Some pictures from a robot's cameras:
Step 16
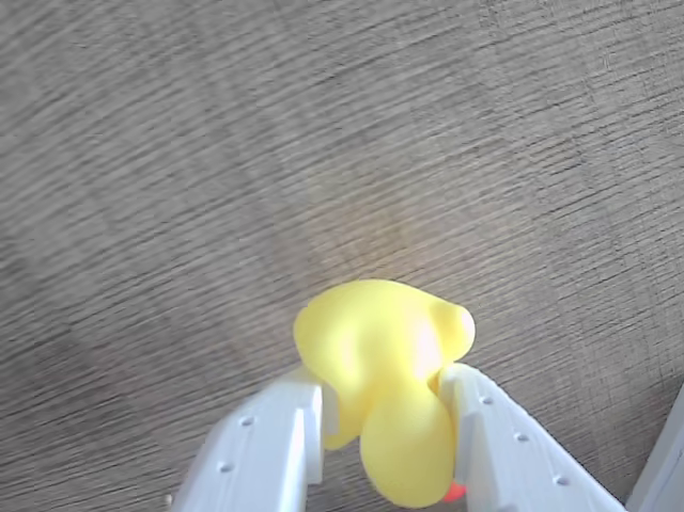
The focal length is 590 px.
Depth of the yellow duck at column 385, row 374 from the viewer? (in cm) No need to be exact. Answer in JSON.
{"answer_cm": 10}
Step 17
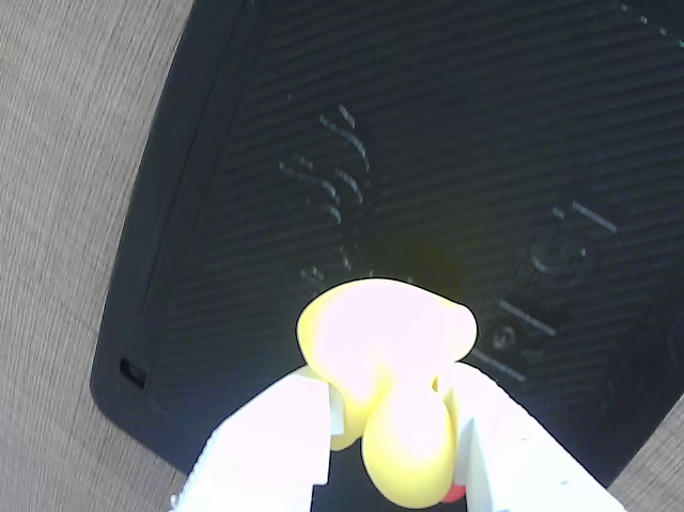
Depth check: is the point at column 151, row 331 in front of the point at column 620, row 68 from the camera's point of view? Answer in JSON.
{"answer": false}
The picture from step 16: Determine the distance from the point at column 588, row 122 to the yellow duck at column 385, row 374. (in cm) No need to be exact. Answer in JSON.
{"answer_cm": 7}
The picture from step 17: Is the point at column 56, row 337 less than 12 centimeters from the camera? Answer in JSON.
{"answer": false}
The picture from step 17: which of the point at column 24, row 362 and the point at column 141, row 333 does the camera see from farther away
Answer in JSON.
{"answer": "point at column 24, row 362"}
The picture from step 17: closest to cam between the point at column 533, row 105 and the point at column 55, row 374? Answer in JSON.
{"answer": "point at column 533, row 105"}
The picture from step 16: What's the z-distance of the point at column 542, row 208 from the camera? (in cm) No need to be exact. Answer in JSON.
{"answer_cm": 13}
